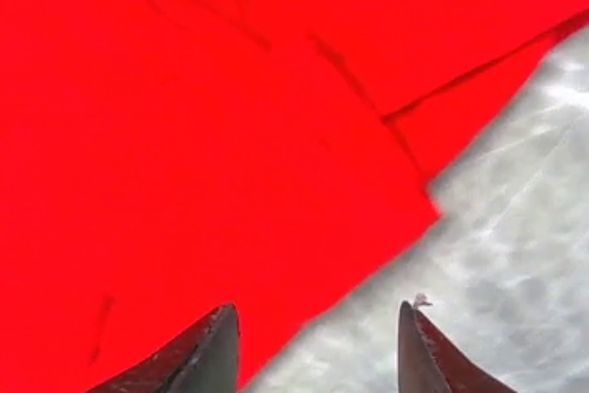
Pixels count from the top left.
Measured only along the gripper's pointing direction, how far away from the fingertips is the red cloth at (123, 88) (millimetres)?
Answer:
132
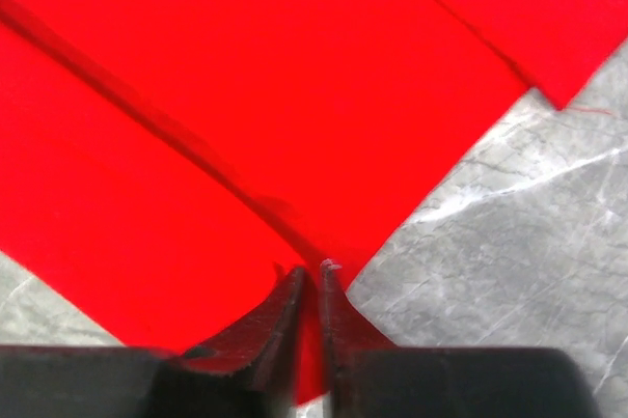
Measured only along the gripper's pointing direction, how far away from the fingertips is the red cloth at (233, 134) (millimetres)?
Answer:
48
